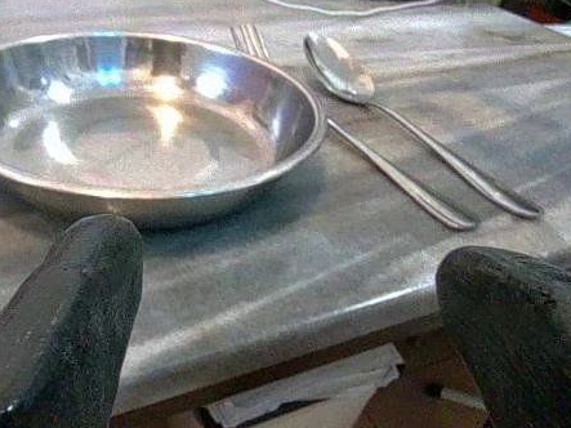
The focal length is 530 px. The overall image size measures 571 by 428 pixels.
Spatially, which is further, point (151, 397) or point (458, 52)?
point (458, 52)

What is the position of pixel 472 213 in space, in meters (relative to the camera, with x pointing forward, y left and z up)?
(0.255, -0.089, 0.000)

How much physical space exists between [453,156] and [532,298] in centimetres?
22.7

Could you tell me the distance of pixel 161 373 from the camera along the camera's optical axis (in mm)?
155

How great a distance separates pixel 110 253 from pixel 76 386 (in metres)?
0.024

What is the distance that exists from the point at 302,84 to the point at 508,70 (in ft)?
0.899

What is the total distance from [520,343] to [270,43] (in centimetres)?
36.7

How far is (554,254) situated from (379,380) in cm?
58.9

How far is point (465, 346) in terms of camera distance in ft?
0.311

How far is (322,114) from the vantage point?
24.9 centimetres

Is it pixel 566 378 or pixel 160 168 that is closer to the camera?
pixel 566 378

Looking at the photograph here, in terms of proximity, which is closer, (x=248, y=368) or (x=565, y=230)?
(x=248, y=368)

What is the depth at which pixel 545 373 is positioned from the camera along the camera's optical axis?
72 mm

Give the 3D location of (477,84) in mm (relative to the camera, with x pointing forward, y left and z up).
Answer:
(415, -149, 101)

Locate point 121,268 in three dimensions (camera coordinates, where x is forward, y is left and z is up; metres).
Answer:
(0.087, 0.028, -0.009)

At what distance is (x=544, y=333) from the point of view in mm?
73

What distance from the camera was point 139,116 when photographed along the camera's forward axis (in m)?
0.260

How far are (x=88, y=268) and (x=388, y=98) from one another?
0.311 metres

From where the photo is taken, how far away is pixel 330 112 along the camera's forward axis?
12.47 inches

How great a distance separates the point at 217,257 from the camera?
0.197 meters

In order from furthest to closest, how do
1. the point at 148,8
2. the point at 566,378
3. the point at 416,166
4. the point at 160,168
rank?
the point at 148,8 > the point at 416,166 > the point at 160,168 > the point at 566,378

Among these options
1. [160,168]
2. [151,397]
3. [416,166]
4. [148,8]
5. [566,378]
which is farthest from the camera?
[148,8]

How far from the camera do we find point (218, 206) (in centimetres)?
19.6
